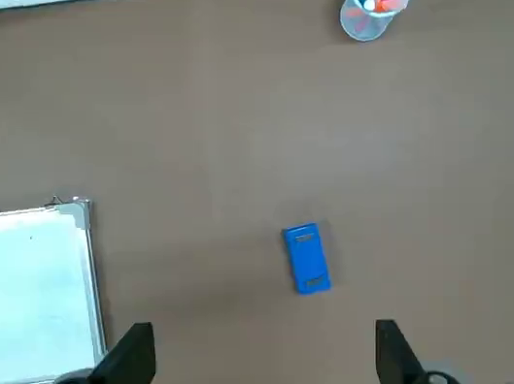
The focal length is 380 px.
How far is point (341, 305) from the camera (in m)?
0.630
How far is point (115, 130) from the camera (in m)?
0.620
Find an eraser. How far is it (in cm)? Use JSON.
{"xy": [306, 259], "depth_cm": 59.8}
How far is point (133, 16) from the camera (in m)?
0.619
